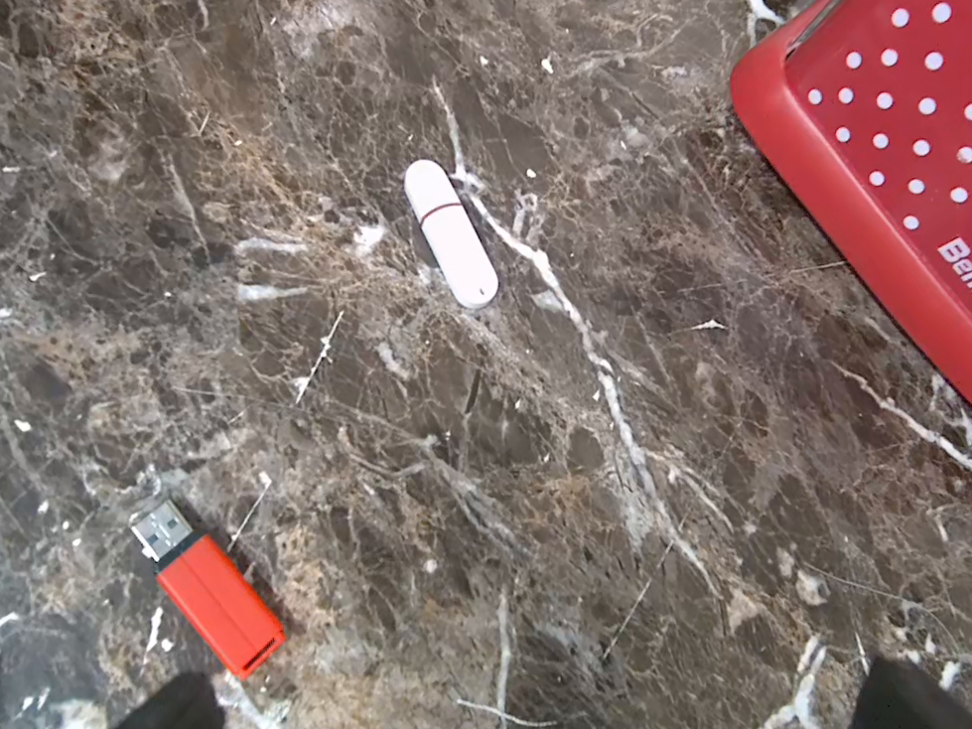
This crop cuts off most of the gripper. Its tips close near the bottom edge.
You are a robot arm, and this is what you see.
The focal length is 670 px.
Give the lateral move that would center the gripper on the red usb drive at (200, 578). No need to be exact. Tell me briefly. -> Looks like 10 centimetres left.
Can you tell how far the red usb drive at (200, 578) is from the camera? No need to be exact. Tell me briefly. -> Approximately 20 centimetres.
